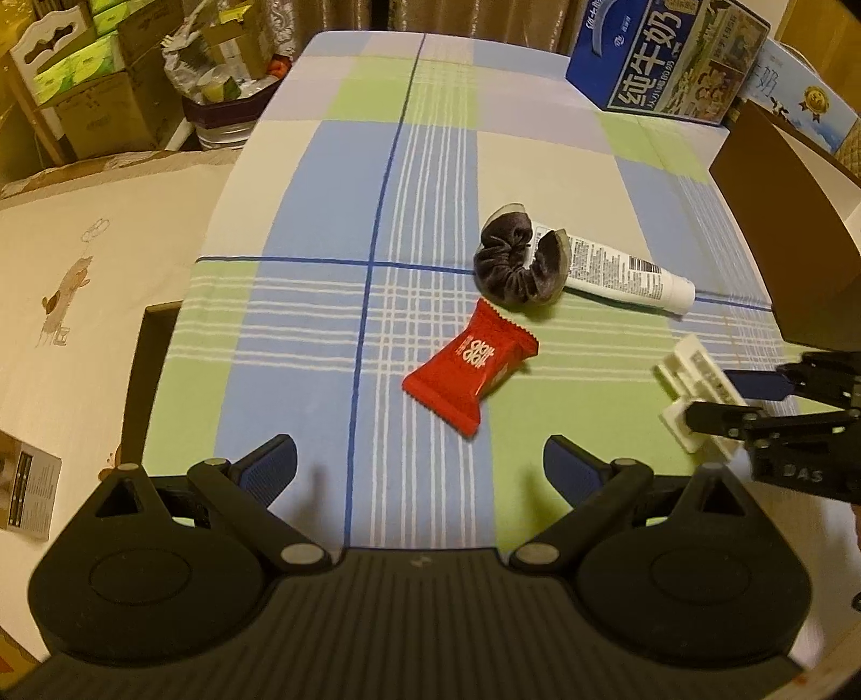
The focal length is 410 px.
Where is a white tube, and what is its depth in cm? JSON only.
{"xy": [602, 271], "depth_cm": 25.7}
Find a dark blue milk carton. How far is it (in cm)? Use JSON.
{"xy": [679, 59], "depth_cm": 32.5}
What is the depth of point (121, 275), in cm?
55.7
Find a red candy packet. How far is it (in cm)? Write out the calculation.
Location: (491, 346)
Opposite edges: (435, 412), (506, 320)
Size in pixels = √((506 - 435)² + (412 - 320)²) = 116 px
Physical size ≈ 6.2 cm
Depth = focal length · physical size / size in pixels = 410 · 6.2 / 116 = 21.9 cm
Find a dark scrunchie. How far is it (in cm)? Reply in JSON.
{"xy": [506, 282], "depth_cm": 23.5}
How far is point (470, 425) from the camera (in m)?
0.197
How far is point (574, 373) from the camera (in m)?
0.230
